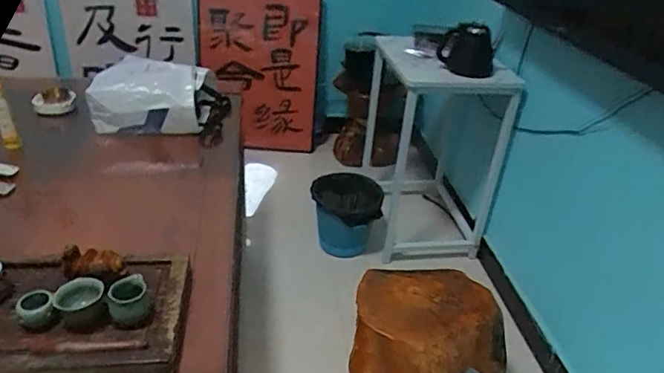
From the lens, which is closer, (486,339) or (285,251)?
(486,339)

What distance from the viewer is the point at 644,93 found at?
3.315ft

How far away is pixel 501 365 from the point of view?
1.308m

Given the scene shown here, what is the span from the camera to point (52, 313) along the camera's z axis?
0.910 m

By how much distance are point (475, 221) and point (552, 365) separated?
66.1 centimetres

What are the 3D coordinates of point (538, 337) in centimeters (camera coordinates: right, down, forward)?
(63.2, 46.4, 157.9)

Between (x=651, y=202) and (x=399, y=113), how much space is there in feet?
3.108

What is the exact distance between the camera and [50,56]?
2.147m

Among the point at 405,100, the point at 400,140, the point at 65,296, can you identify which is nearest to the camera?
the point at 65,296

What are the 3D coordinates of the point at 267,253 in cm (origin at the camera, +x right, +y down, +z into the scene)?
(-25.1, 26.0, 201.4)

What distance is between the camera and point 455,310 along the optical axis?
4.248ft

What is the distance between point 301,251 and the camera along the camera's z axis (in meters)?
1.958

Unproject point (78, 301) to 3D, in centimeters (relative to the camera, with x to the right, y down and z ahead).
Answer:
(-43.3, 19.6, 87.8)

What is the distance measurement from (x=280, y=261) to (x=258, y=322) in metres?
0.251

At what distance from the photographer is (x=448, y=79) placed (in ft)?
4.954

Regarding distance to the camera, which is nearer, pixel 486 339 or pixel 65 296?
pixel 65 296

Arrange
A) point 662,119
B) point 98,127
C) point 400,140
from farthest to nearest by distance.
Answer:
point 400,140, point 98,127, point 662,119

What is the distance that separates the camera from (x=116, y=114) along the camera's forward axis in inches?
57.70

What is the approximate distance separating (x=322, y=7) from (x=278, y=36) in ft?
0.792

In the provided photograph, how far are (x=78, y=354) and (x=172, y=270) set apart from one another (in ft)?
0.772

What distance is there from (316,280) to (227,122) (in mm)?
654

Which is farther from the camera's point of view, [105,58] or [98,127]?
[105,58]

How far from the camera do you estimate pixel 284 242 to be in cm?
200.5
